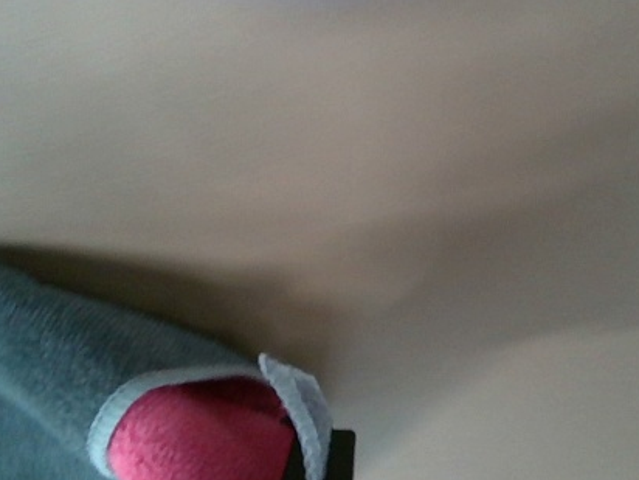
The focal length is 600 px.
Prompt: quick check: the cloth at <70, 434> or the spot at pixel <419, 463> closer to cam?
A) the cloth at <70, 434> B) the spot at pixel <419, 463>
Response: A

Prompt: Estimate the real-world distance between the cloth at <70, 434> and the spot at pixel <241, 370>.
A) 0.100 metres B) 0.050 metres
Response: B

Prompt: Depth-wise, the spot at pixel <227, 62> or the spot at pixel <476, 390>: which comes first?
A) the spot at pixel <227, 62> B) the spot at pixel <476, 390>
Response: A

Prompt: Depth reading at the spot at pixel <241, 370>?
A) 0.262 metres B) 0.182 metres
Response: B

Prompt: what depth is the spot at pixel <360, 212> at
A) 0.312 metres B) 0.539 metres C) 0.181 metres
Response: C

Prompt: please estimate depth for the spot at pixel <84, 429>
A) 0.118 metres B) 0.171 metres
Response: B

